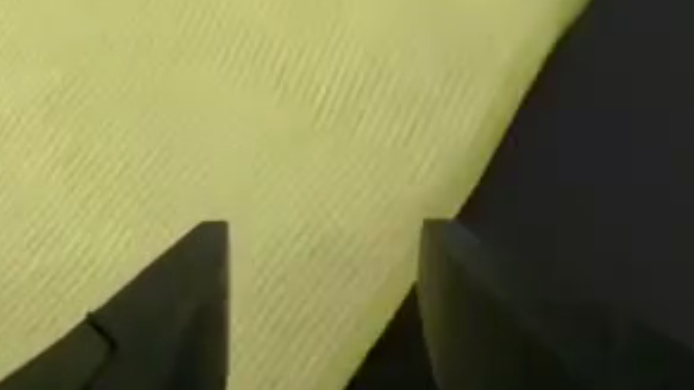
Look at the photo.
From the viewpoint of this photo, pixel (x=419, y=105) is 15.1 cm away.
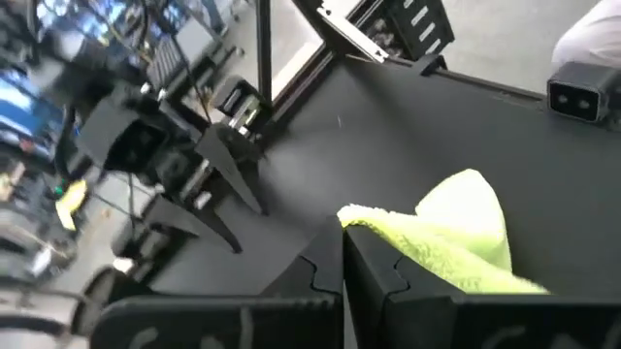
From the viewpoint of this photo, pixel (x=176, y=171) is 26.6 cm away.
